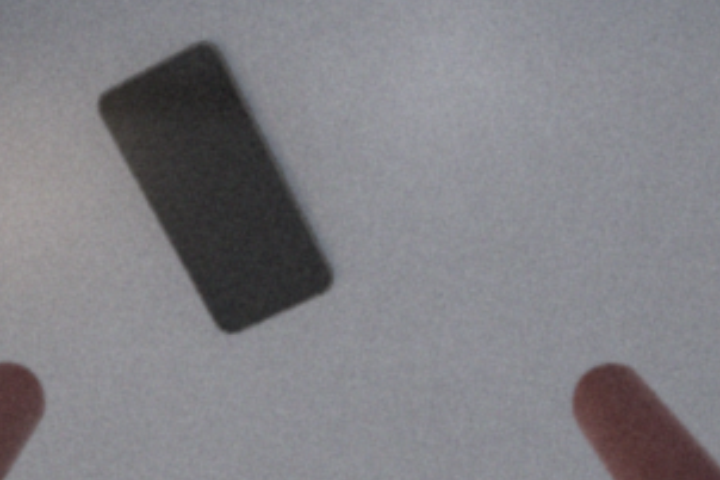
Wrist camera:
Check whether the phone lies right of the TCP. No
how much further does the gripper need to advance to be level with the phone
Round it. Looks like 10 in.
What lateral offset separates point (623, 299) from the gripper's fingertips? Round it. About 7 in right, I think.
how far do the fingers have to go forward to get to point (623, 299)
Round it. 10 in in the pointing direction.
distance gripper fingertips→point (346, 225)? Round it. Estimated at 11 in.
